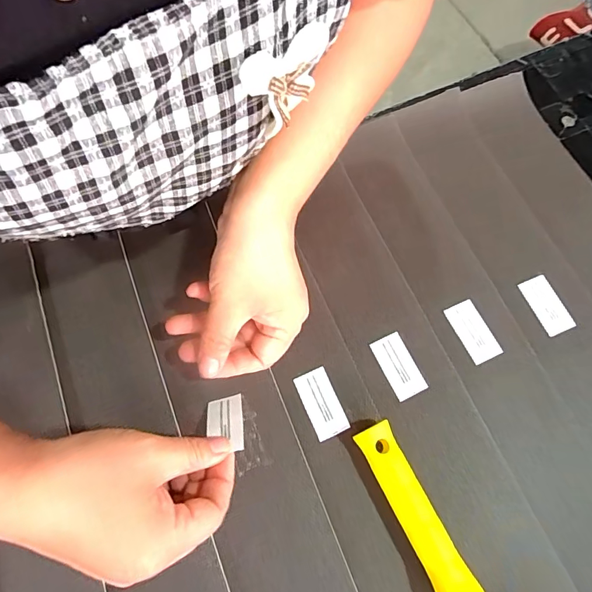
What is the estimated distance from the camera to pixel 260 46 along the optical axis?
178 mm

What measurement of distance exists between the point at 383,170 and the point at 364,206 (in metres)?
0.044

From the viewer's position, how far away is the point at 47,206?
0.603ft

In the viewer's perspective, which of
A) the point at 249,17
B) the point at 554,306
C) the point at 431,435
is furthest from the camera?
the point at 554,306

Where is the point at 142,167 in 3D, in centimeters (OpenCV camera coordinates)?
(-7.3, -6.1, 20.1)

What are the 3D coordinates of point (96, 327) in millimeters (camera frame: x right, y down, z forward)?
(-159, 25, 336)

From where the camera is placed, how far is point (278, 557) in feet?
0.937

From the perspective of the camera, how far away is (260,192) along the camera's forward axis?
268mm

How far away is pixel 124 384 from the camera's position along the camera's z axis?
0.319m

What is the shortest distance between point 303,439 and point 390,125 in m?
0.301

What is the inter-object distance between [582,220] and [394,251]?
0.185m

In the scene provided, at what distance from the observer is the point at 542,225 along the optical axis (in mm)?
392

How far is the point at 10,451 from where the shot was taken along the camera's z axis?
0.204 meters

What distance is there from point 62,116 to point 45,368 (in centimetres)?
23.1

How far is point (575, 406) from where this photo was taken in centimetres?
33.0

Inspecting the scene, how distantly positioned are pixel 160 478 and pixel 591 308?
36.3cm

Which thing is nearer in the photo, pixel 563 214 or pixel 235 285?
pixel 235 285

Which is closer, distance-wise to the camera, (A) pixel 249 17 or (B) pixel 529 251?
(A) pixel 249 17

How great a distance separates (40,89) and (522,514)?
37.6cm

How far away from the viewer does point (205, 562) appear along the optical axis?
0.928ft

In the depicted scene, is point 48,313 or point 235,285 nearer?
point 235,285

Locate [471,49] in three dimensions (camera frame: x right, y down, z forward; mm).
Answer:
(668, -939, 1604)

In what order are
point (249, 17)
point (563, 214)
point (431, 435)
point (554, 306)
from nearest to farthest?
point (249, 17) → point (431, 435) → point (554, 306) → point (563, 214)
